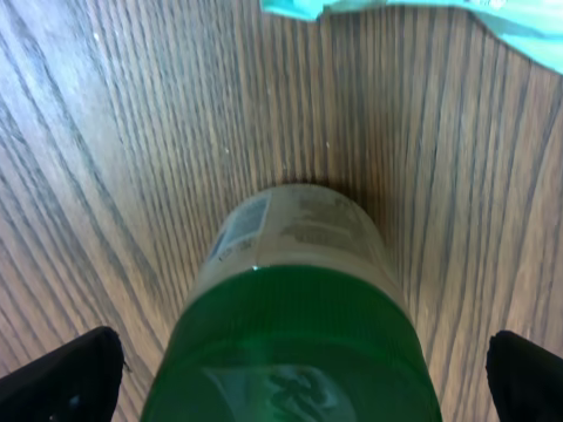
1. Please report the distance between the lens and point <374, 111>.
13.6 centimeters
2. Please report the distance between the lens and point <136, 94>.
14.2 centimeters
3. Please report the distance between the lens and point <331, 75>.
13.3 centimeters
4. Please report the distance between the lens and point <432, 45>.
12.6 centimeters
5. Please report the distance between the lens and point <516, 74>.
12.7 centimeters
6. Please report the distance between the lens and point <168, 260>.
16.7 centimeters
